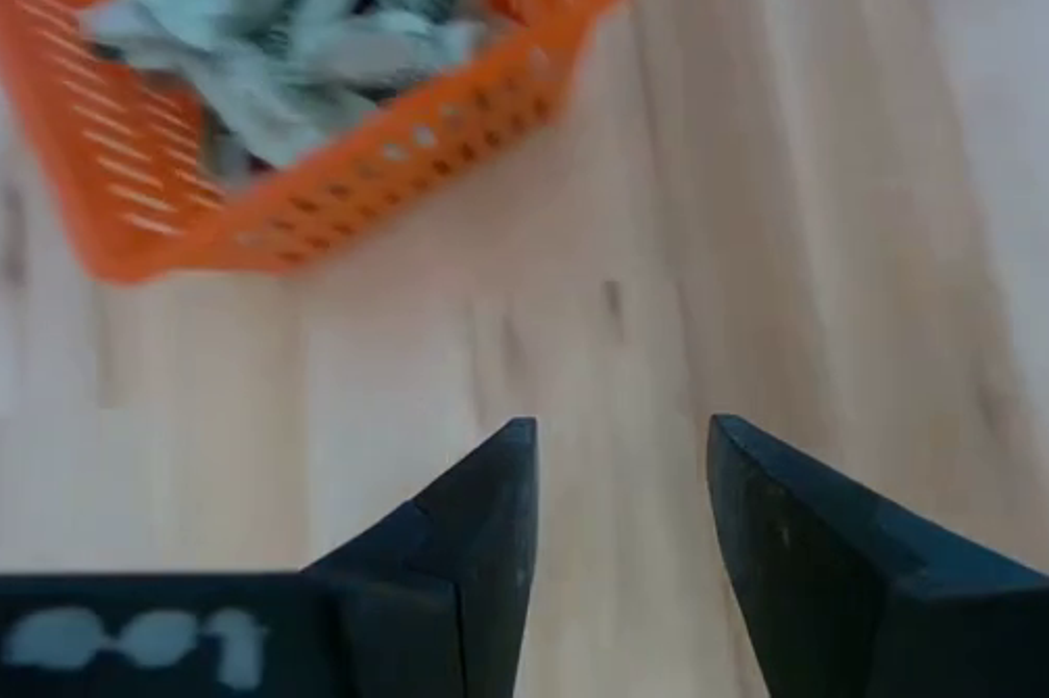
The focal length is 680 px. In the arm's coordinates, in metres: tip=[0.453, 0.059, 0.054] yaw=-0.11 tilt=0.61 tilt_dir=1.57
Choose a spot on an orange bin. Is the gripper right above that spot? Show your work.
Orange bin: pixel (153, 219)
Spot straight below the gripper: (630, 467)
Gap right in the picture ~ -0.097 m
Gap up in the picture ~ 0.048 m
Picture right, in the arm's axes = (cos(yaw), sin(yaw)) = (cos(-0.11), sin(-0.11)) = (0.994, -0.110)
Picture up, in the arm's axes = (-sin(yaw), cos(yaw)) = (0.110, 0.994)
Move = gap right * picture right + gap up * picture up = -0.097 * (0.994, -0.110) + 0.048 * (0.110, 0.994) = (-0.091, 0.058) m
New position = tip + move = (0.453, 0.059) + (-0.091, 0.058) = (0.362, 0.117) m
Distance to move = sqrt((-0.091)**2 + 0.058**2) = 0.108 m
Lined up (within 0.02 m)? 0.108 >= 0.02, so no
